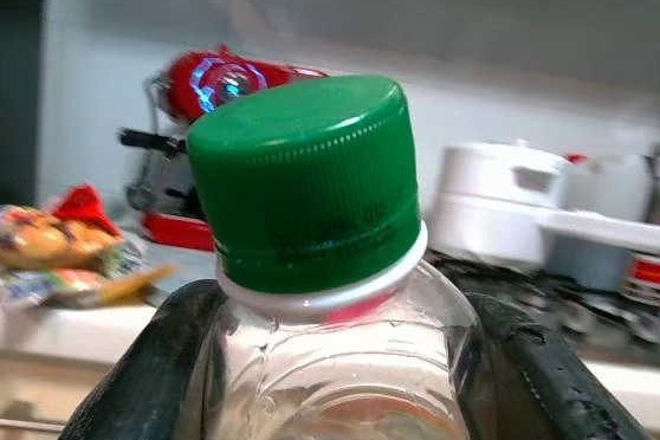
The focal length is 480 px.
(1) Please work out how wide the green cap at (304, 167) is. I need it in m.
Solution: 0.029 m
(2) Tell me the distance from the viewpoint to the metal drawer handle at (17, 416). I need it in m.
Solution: 0.359 m
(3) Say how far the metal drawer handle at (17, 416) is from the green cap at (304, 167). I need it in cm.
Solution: 39.1 cm
